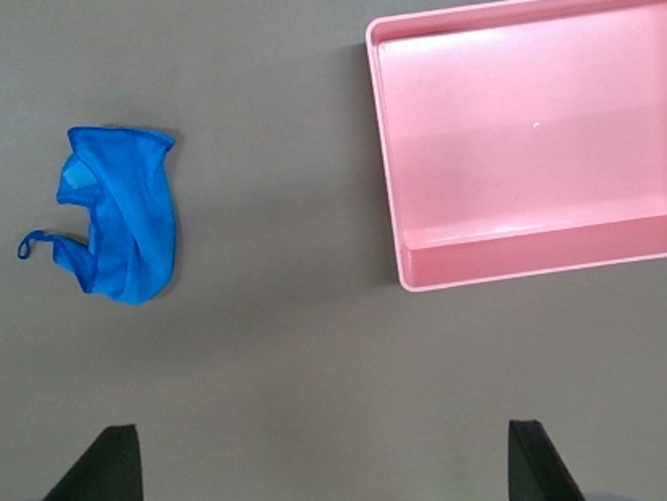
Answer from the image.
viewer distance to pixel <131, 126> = 64.3 centimeters
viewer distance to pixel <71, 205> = 67.0 centimeters
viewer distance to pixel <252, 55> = 61.4 centimeters
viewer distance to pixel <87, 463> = 13.6 centimeters
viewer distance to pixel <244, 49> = 61.3 centimeters
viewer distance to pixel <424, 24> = 55.9 centimeters
